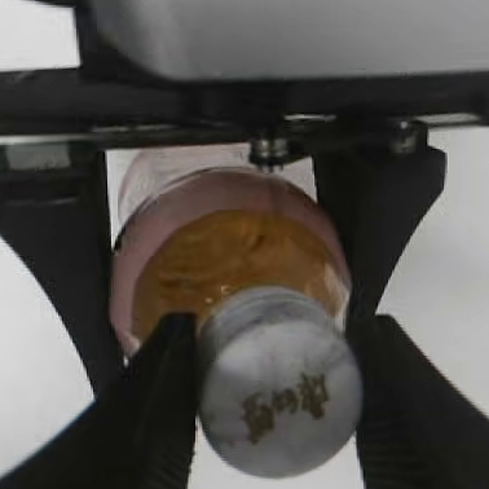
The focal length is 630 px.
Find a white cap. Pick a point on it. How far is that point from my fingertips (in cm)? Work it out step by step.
Where the fingertips would meet: pixel (280, 365), depth ~ 12.1 cm
White cap: pixel (281, 392), depth ~ 10.1 cm
Ahead = object depth - fingertip depth = 10.1 - 12.1 = -2.0 cm
Right of the fingertips ~ 0.0 cm
Down from the fingertips ~ 0.0 cm
Distance = sqrt(ahead**2 + right**2 + down**2) = sqrt((-2.0)**2 + 0.0**2 + 0.0**2) = 2.0 cm
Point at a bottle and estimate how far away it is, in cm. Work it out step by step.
Location: (224, 242)
Edge pixels: (114, 325), (347, 299)
Size in pixels = sqrt((347 - 114)**2 + (325 - 299)**2) = 234 px
Real size ~ 5.3 cm
Distance from the camera = focal length * real size / size in pixels = 630 * 5.3 / 234 = 14.3 cm
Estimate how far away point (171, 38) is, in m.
0.067
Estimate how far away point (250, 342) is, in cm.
10.1
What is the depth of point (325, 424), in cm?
10.2
